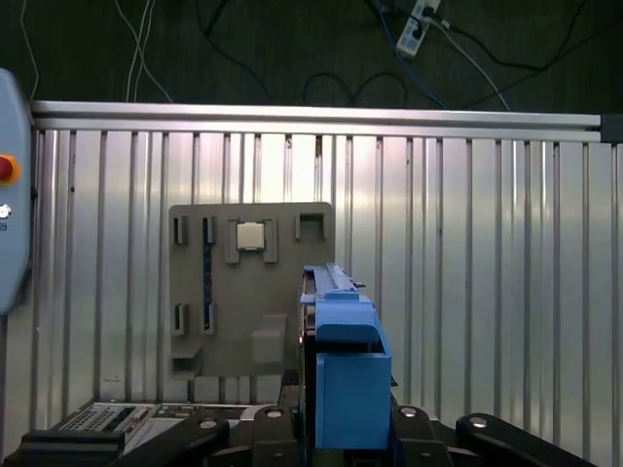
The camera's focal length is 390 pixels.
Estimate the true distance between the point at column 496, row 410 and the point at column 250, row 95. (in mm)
1208
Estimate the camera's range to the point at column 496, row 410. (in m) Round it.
0.50
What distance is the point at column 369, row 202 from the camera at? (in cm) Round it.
51
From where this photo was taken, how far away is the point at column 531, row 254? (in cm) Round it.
51
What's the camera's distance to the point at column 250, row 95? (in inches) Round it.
53
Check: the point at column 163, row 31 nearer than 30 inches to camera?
No
